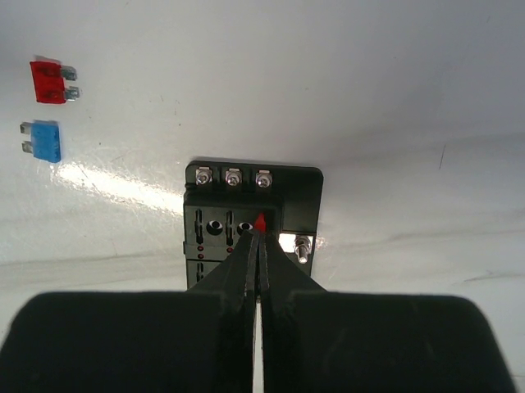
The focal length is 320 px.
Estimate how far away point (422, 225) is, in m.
0.177
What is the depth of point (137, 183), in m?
0.173
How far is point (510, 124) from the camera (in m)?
0.154
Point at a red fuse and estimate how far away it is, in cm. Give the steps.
Pixel: (50, 74)
Edge pixels: (34, 85), (75, 77)
Size in pixels = √((75 − 34)² + (85 − 77)²) = 42 px
Actual size ≈ 2.0 cm
Depth = focal length × actual size ÷ size in pixels = 320 × 2.0 ÷ 42 = 15.2 cm
